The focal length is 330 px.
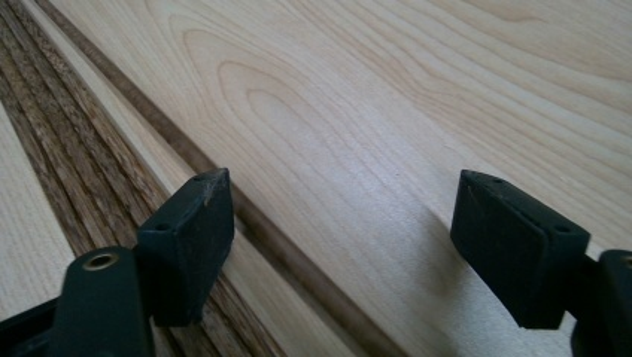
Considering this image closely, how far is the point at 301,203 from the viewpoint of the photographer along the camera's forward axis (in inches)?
4.35

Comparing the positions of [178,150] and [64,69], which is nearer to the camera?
[178,150]

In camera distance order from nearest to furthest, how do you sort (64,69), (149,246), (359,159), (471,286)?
(149,246) < (471,286) < (359,159) < (64,69)

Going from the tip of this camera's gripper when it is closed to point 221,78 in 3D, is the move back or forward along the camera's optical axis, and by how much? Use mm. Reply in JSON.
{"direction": "forward", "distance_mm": 25}

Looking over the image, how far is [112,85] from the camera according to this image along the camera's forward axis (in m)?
0.137

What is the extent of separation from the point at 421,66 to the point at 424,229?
7.4 cm

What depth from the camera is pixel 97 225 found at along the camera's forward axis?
0.353 feet

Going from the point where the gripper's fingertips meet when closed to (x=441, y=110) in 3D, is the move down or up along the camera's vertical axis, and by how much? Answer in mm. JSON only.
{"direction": "up", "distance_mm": 33}

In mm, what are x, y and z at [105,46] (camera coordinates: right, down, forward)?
(-97, -61, 149)

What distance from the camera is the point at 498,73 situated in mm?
136

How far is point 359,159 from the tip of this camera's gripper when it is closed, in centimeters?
1.6

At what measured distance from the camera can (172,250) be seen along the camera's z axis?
0.203ft

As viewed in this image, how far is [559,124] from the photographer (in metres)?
0.124

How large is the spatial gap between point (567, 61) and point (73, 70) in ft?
0.706

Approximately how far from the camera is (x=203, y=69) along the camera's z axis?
0.461 feet

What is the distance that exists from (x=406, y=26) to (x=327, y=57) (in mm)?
42

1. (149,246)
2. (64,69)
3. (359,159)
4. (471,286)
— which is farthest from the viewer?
(64,69)

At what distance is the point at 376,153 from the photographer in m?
0.119

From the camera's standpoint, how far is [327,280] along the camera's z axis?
0.323 feet

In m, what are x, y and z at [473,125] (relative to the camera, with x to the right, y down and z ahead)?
(0.061, -0.020, 0.124)

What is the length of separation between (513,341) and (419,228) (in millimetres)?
40

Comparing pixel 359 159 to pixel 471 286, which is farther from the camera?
pixel 359 159

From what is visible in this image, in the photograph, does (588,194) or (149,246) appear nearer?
(149,246)

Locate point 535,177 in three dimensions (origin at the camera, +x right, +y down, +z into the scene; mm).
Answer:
(78, 0, 113)

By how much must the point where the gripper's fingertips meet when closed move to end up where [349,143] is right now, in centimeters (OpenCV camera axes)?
(0.4, -2.0, 0.9)

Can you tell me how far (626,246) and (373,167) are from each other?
0.083 meters

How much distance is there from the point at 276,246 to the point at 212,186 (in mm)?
34
